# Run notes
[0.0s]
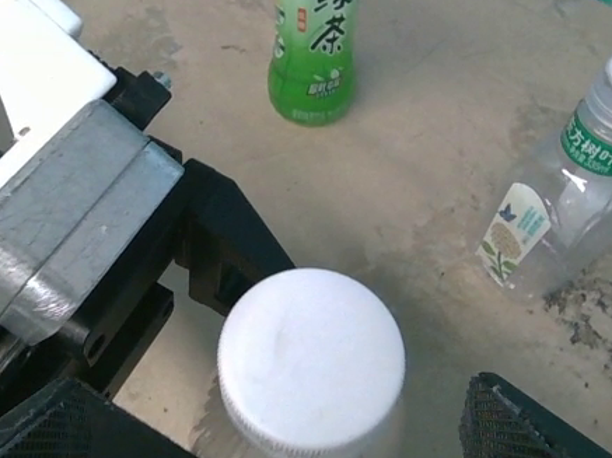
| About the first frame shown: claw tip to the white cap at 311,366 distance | 15 mm |
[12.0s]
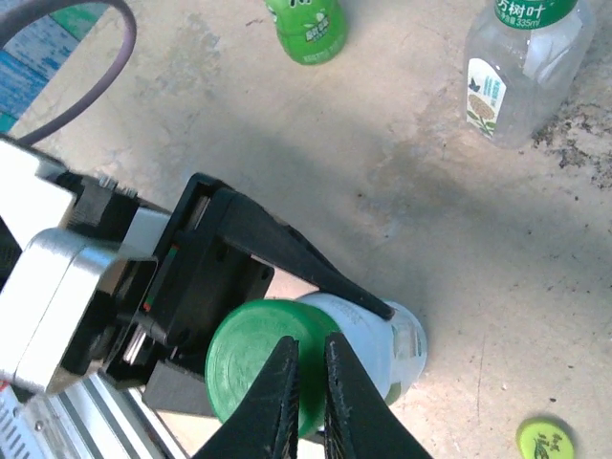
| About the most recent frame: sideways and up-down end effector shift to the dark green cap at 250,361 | 17 mm to the left and 10 mm down |
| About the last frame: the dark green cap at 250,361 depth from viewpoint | 106 mm |
